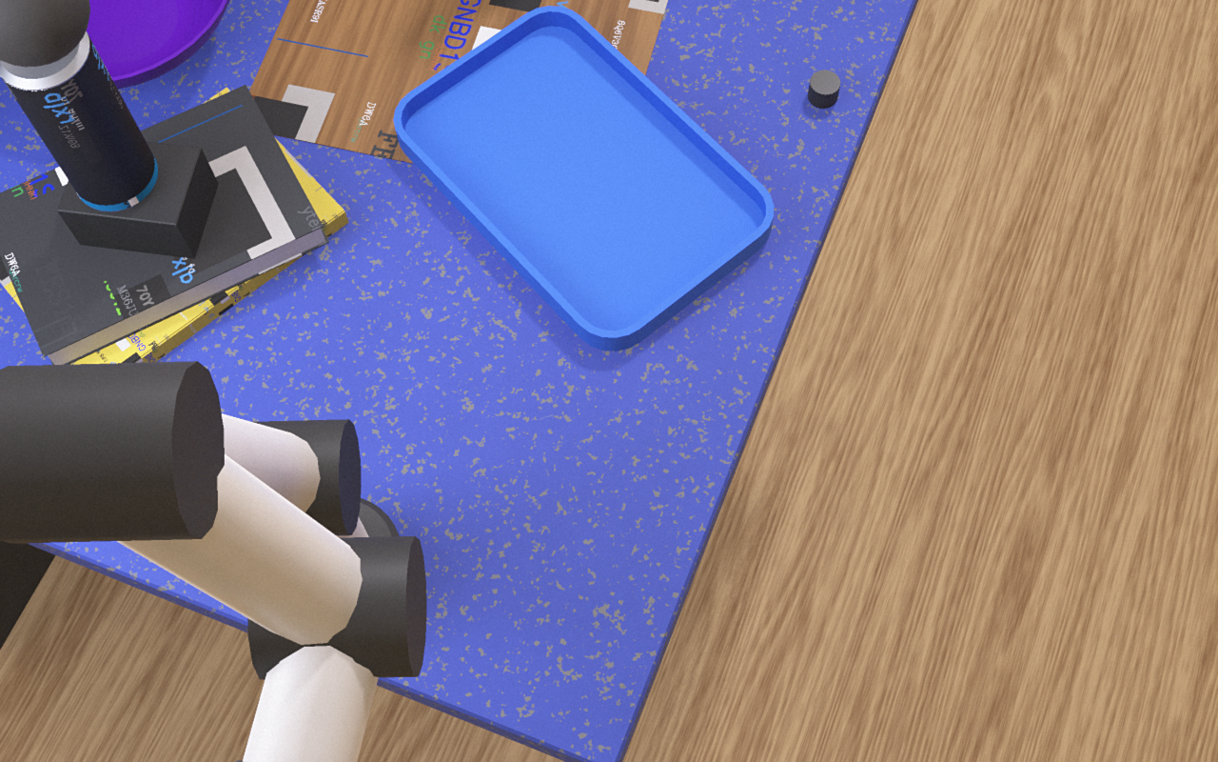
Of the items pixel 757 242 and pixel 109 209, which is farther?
pixel 757 242

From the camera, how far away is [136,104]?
104.8 centimetres

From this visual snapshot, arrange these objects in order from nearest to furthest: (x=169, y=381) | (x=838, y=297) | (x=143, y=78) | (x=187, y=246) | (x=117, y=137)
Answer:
(x=169, y=381)
(x=117, y=137)
(x=187, y=246)
(x=143, y=78)
(x=838, y=297)

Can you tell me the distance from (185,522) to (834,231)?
60.33 inches

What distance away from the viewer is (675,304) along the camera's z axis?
947 millimetres

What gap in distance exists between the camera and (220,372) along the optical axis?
0.95 meters

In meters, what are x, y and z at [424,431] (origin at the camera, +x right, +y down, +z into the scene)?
(-0.119, 0.032, 0.930)

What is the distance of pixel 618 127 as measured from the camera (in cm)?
102.4

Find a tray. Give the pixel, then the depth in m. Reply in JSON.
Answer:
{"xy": [584, 176], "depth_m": 1.007}

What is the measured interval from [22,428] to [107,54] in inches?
26.78

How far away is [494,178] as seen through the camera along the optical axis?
1.01m

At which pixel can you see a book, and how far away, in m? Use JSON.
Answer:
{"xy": [151, 288], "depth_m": 0.938}

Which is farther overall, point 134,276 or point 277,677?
point 134,276

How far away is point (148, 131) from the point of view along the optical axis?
99.2 cm

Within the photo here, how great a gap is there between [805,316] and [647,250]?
2.994 ft

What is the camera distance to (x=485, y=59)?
104.7cm

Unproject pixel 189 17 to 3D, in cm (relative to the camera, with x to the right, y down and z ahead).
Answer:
(-31.4, -27.2, 107.5)

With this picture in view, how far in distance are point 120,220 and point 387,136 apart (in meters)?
0.20

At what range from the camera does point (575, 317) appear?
0.94m
